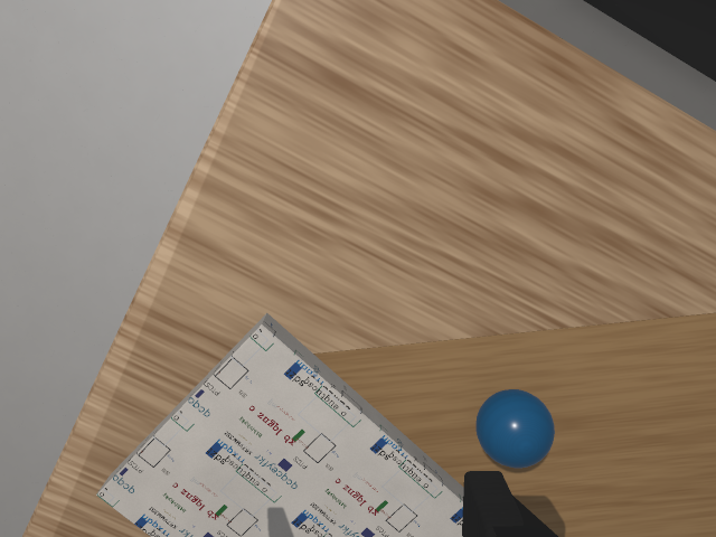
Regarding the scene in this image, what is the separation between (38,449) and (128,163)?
64.3cm

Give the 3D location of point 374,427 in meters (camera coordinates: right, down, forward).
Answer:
(0.008, 0.083, 0.296)

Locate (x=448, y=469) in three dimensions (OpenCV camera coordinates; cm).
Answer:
(5.2, 11.5, 32.5)

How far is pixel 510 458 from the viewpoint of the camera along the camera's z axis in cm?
28.3

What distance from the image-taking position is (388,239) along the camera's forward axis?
296 mm

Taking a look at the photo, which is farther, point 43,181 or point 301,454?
point 43,181

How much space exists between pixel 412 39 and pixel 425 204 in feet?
0.26

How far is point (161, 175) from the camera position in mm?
1087

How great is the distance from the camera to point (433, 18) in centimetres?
27.3

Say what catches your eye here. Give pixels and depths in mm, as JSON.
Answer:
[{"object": "ball", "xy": [515, 429], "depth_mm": 280}, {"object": "box", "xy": [281, 458], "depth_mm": 298}]

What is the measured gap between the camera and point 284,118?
0.28m

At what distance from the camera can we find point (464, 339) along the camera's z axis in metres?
0.31

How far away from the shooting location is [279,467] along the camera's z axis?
300mm

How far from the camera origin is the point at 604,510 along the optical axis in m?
0.33

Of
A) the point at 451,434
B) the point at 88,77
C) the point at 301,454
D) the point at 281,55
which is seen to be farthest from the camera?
the point at 88,77

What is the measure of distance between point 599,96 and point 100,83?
3.290 feet

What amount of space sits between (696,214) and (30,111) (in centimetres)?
112.3

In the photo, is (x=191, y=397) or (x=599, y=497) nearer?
(x=191, y=397)
